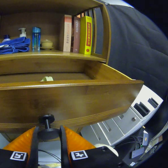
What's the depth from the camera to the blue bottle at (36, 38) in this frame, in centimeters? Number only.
46.5
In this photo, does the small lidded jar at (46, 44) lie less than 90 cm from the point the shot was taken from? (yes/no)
yes
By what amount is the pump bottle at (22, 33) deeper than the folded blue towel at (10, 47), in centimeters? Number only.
15.2
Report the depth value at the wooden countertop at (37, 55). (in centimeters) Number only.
26.0
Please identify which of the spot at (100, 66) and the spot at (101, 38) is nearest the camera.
spot at (100, 66)
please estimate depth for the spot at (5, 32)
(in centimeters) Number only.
36.6
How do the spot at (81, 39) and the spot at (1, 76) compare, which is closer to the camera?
spot at (1, 76)
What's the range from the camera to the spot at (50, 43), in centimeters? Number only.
50.2
